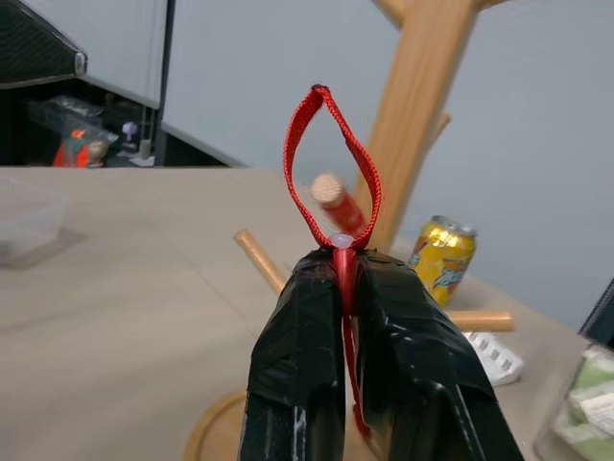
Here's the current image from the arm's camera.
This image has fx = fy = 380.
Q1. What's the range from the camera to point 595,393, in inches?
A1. 11.2 in.

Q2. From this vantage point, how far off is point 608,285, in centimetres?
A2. 63.6 cm.

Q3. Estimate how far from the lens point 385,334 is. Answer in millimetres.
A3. 63 mm.

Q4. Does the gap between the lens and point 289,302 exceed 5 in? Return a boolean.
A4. False

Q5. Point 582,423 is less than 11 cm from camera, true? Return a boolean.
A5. False

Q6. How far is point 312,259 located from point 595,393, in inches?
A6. 12.4 in.

